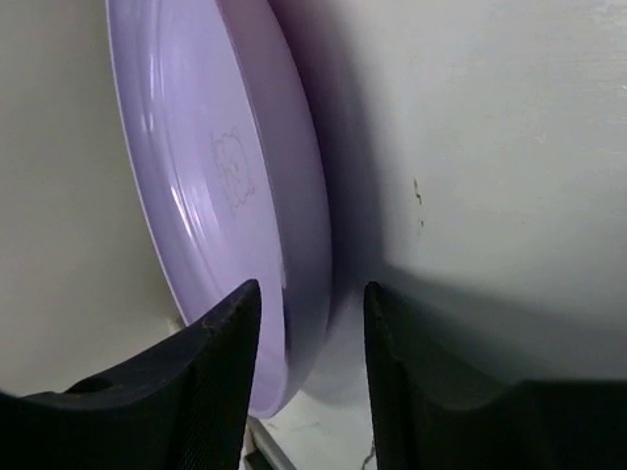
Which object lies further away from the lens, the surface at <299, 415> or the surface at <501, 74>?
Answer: The surface at <299, 415> sits farther back.
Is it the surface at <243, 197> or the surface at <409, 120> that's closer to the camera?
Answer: The surface at <409, 120> is nearer the lens.
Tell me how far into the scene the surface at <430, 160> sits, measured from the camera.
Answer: The surface at <430, 160> sits about 11.0 cm away.
